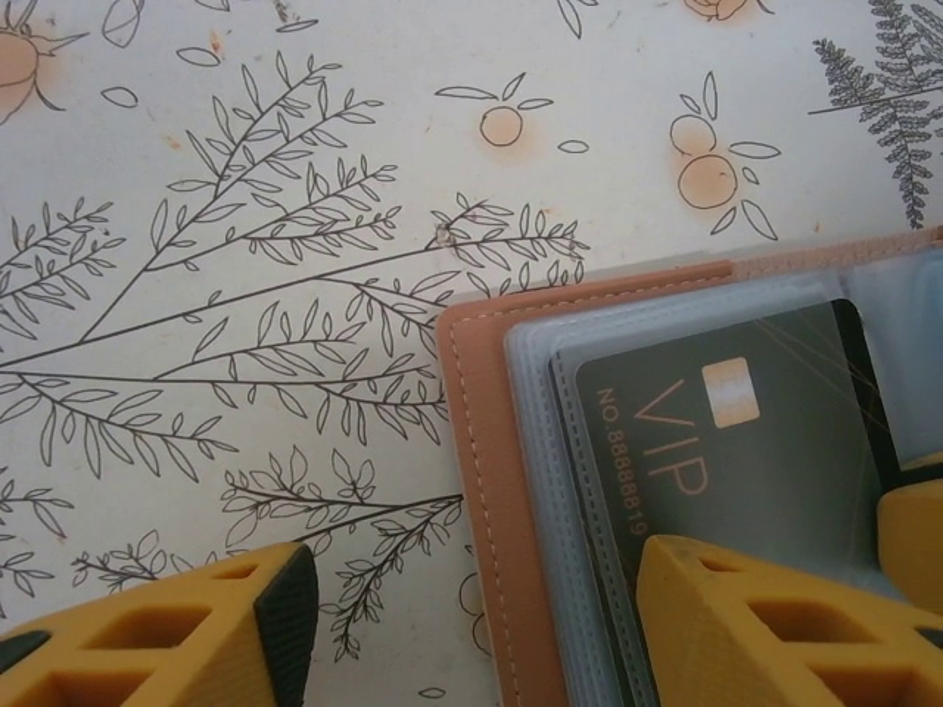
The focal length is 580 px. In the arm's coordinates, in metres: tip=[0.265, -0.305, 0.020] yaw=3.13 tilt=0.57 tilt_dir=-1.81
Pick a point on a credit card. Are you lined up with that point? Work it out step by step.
Credit card: at (737, 427)
Going straight down, the gripper lands at: (469, 556)
Gap right in the picture ≈ 0.045 m
Gap up in the picture ≈ 0.023 m
Picture right, in the arm's axes = (cos(yaw), sin(yaw)) = (cos(3.13), sin(3.13)) = (-1.000, 0.012)
Picture up, in the arm's axes = (-sin(yaw), cos(yaw)) = (-0.012, -1.000)
Move = gap right · picture right + gap up · picture up = 0.045 · (-1.000, 0.012) + 0.023 · (-0.012, -1.000) = (-0.045, -0.022) m
Goal = tip + move = (0.265, -0.305) + (-0.045, -0.022) = (0.220, -0.327) m
Distance to move = √((-0.045)² + (-0.022)²) = 0.050 m
Lined up (within 0.02 m)? 0.050 ≥ 0.02, so no
